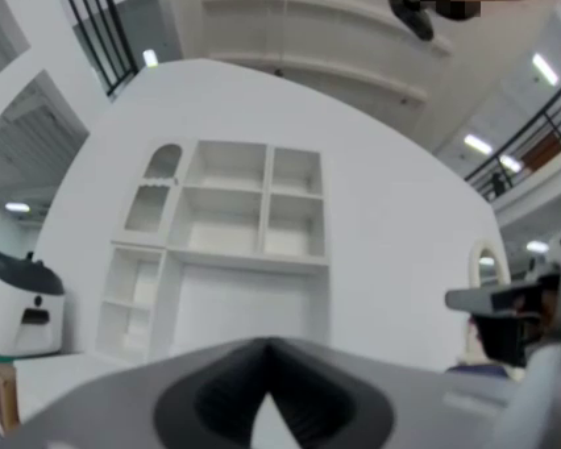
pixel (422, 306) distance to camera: 0.99 m.
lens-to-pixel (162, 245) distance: 0.72 m.
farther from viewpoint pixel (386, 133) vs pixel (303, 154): Pixel (386, 133).
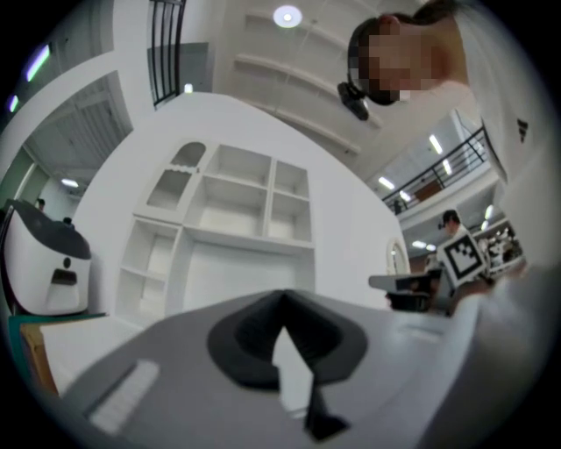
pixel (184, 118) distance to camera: 1.05 m.
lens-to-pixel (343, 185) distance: 1.47 m.
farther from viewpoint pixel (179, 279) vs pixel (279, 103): Pixel (279, 103).
